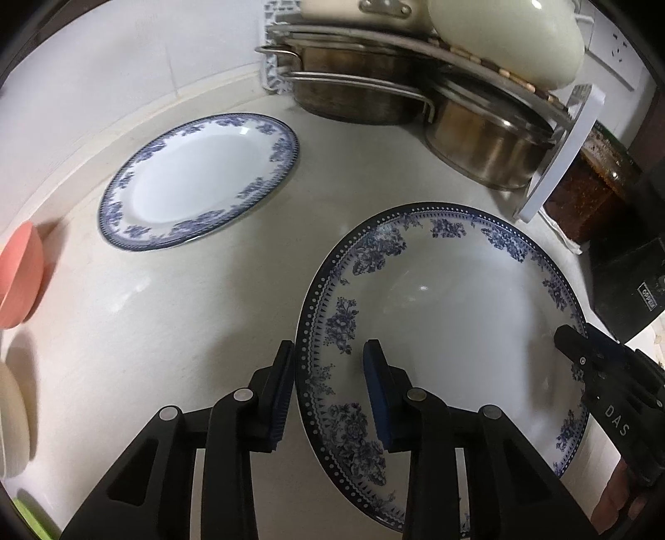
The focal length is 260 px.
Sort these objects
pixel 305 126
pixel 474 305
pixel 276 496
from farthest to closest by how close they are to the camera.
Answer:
pixel 305 126, pixel 474 305, pixel 276 496

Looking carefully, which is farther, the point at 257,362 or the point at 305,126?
the point at 305,126

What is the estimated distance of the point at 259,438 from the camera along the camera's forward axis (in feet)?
0.215

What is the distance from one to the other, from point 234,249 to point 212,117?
0.702 feet

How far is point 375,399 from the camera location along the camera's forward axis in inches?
3.46

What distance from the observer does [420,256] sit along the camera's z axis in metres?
0.163

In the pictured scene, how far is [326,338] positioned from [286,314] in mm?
31

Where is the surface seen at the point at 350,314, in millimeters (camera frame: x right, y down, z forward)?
(11, 17, 137)

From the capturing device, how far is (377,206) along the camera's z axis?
0.623ft

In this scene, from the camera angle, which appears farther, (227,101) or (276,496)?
(227,101)

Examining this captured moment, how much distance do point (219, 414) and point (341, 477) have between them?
2.45 inches

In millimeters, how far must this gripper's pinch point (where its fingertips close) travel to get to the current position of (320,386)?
24

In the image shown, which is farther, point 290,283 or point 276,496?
point 290,283

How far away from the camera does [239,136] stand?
0.235 m

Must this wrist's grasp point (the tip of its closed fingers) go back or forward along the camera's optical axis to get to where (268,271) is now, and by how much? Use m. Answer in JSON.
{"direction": "forward", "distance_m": 0.026}

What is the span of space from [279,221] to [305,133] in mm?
137

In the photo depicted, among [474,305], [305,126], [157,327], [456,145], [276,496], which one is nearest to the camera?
[276,496]

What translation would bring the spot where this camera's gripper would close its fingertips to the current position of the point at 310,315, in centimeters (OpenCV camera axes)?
(-1.0, -1.8, -0.3)

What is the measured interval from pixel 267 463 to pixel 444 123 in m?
0.306

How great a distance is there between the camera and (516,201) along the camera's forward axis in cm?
21.4

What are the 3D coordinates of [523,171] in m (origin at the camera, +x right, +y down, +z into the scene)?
(0.203, -0.117, 0.193)

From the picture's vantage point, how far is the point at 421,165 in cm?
22.5

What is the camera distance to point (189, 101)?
23.3 centimetres

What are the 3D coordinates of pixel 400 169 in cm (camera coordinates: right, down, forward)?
(6.6, -10.6, 21.7)

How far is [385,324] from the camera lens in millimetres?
142

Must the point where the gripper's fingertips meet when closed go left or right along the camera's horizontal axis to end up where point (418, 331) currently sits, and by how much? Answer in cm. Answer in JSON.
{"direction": "right", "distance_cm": 5.2}

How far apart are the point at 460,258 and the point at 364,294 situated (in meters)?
0.081
